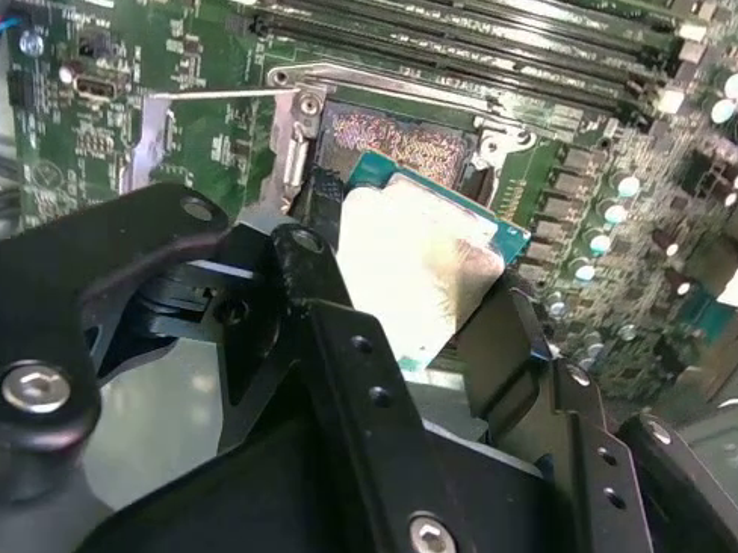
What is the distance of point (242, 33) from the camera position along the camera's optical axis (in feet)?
0.633

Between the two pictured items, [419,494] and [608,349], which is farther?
[608,349]

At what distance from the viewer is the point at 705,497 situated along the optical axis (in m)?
0.098

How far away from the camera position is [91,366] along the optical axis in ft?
0.215

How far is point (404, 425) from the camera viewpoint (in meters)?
0.075

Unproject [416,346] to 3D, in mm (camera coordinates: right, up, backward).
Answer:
(12, -18, -156)

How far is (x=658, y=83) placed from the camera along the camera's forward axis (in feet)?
0.687

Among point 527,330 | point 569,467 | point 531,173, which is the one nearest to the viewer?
point 569,467

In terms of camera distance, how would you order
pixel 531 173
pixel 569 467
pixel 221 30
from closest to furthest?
pixel 569 467 → pixel 221 30 → pixel 531 173

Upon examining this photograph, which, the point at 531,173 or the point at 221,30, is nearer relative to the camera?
the point at 221,30

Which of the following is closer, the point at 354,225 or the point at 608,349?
the point at 354,225

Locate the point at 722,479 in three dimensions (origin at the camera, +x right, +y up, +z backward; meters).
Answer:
(0.133, -0.077, -0.222)

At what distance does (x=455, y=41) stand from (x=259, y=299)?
0.144 metres

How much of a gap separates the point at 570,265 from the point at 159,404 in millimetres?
180

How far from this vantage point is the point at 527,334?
127mm

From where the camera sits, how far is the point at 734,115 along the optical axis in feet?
0.736

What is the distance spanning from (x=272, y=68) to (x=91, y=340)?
0.156 m

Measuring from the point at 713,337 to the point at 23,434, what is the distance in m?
0.282

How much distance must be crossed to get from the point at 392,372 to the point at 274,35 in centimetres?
16.2

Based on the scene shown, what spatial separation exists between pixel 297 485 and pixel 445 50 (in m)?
0.180

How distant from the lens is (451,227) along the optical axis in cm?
13.7

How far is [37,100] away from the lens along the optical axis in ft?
0.730

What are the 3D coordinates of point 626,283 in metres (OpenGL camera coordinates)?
(0.114, -0.003, -0.265)
